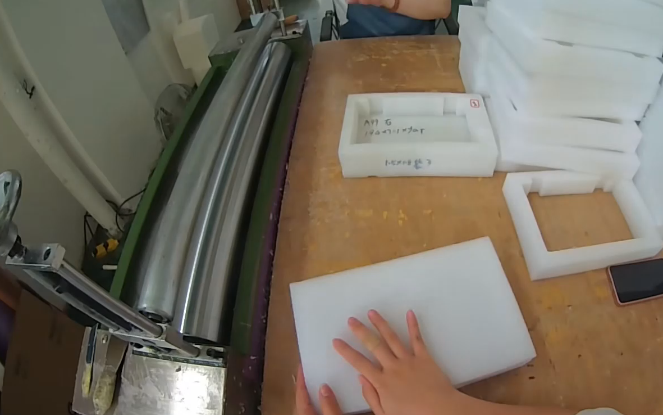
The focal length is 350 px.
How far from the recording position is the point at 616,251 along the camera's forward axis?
45.0 cm

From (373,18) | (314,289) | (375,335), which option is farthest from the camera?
(373,18)

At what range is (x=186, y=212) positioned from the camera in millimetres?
438

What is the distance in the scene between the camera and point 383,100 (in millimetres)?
731

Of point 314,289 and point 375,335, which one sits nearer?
point 375,335

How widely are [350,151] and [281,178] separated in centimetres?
15.0

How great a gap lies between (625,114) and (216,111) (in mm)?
756

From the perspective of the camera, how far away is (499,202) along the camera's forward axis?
587mm

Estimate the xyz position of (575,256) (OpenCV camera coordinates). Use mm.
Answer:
(393, 77, 454)

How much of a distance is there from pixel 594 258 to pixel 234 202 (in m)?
0.63

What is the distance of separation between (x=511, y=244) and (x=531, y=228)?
4.8cm

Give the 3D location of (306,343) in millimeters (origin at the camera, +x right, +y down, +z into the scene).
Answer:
(-36, 178, 432)

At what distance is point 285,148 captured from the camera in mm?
736

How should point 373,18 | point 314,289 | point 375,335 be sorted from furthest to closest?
point 373,18 > point 314,289 > point 375,335

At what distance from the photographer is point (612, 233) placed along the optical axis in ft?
1.64

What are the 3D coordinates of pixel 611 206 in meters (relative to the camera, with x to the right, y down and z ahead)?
(0.565, -0.008, 0.532)

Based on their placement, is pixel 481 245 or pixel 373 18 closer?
pixel 481 245

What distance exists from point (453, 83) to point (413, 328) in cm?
67.9

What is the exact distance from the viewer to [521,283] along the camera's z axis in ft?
1.61

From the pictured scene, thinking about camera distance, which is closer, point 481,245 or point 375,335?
point 375,335

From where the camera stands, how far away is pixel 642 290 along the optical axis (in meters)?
0.65

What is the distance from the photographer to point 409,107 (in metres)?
0.72

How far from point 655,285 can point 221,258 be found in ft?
3.57
